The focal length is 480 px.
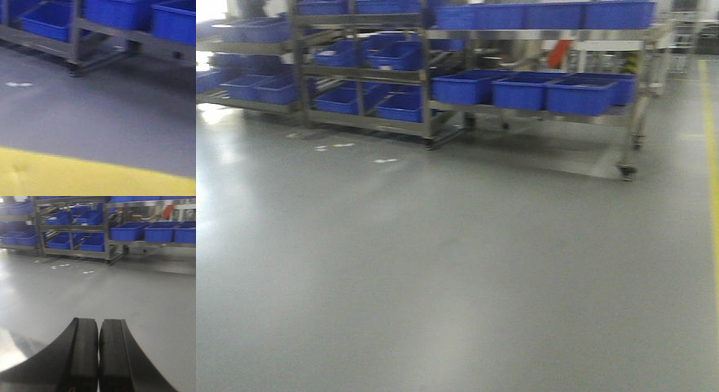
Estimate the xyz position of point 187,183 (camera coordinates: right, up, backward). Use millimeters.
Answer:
(19, -19, -106)

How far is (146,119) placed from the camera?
2.459 metres

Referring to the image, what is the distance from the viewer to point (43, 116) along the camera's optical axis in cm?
244.3

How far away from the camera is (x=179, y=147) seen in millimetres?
2219

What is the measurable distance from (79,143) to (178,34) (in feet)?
2.620

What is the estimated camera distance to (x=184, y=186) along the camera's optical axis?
10.6 cm

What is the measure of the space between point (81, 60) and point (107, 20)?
1.273 feet

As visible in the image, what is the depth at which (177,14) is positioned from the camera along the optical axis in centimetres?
251.1

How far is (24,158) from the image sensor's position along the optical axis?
4.12 inches

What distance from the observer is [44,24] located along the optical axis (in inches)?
122.20

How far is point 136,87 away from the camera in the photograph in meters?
2.826

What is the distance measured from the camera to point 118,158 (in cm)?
210.7

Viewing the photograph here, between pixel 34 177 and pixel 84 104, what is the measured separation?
2490 mm

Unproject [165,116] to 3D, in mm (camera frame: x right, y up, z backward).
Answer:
(339, -94, -2500)

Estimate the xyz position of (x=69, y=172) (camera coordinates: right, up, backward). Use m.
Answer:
(-0.006, -0.016, -0.104)
